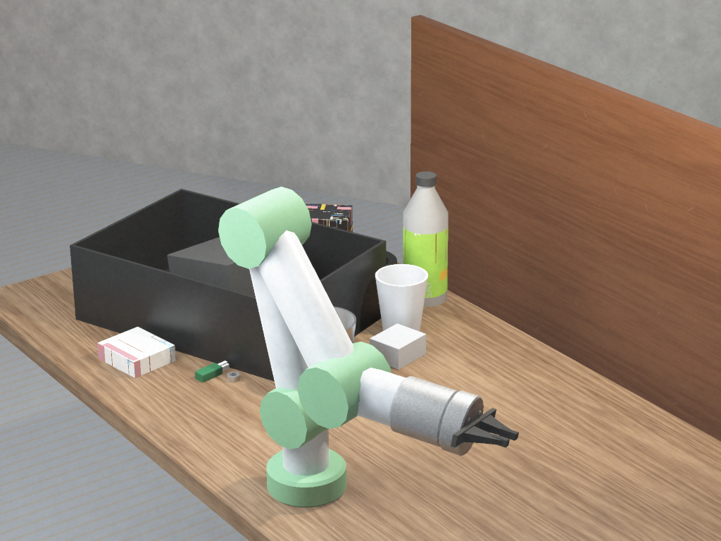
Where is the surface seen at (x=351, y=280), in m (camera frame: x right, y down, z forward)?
(-0.013, 0.014, 2.562)

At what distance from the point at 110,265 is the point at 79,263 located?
2.39 inches

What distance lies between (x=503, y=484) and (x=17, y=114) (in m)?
3.736

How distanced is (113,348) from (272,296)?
1.574 ft

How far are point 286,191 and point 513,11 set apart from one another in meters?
2.839

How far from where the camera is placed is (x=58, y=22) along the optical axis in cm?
546.8

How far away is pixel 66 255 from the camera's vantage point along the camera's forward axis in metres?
4.925

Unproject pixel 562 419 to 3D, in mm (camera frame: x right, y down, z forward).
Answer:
(268, 197, 2380)

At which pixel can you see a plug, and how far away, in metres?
[211,371], 2.484 metres

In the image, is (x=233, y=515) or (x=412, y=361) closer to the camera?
(x=233, y=515)

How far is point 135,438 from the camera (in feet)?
7.785

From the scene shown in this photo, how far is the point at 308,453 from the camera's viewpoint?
2175 mm

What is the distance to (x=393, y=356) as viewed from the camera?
250.9 centimetres

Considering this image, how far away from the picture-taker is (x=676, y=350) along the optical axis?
2.734 m

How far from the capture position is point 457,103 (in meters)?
3.035

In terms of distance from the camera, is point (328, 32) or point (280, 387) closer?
point (280, 387)

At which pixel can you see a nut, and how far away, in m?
(233,377), 2.476 m

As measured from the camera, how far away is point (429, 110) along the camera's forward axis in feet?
10.192

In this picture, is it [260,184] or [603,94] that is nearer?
[603,94]
